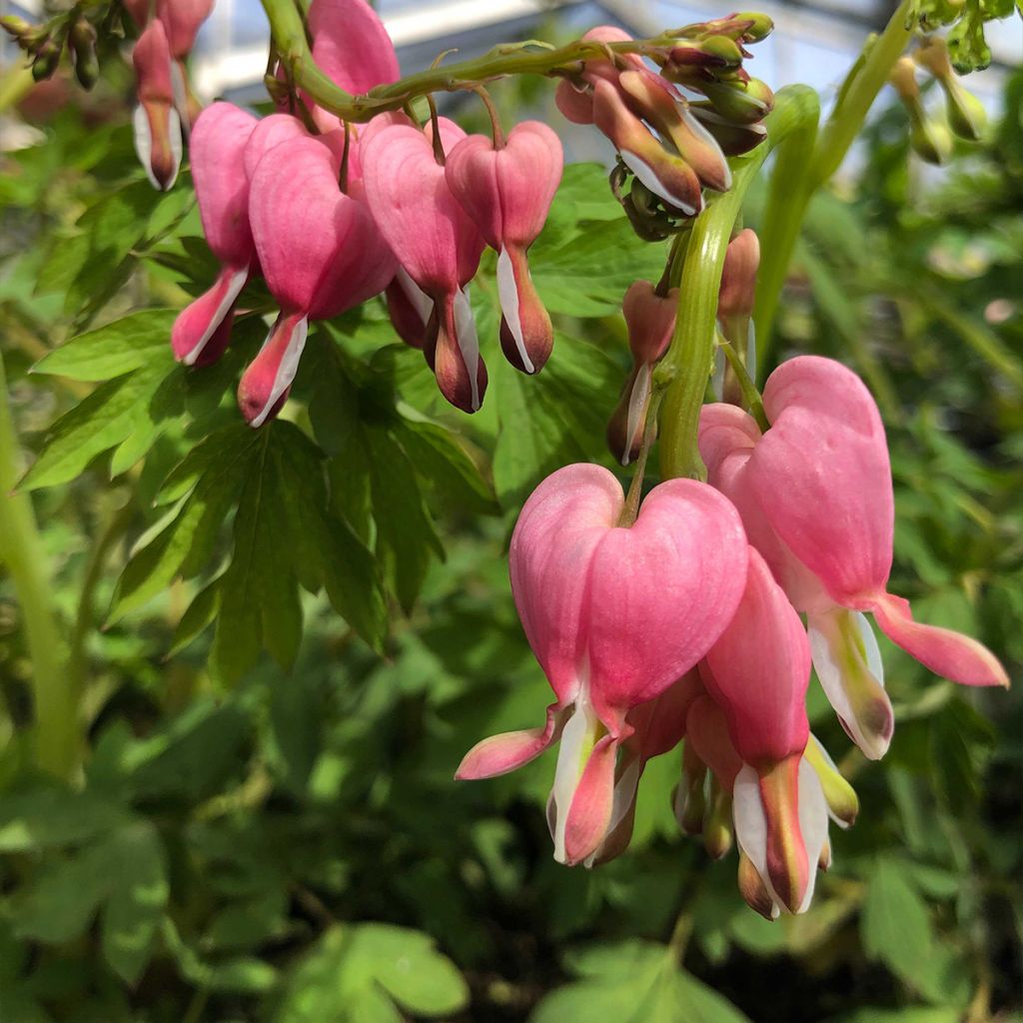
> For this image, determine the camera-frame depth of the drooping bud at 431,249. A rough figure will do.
0.12m
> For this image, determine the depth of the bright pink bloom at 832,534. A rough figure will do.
0.11m
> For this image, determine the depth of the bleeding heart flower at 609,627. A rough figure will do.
0.11m
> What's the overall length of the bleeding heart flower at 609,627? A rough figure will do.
0.03m
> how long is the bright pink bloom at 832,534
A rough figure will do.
0.03m
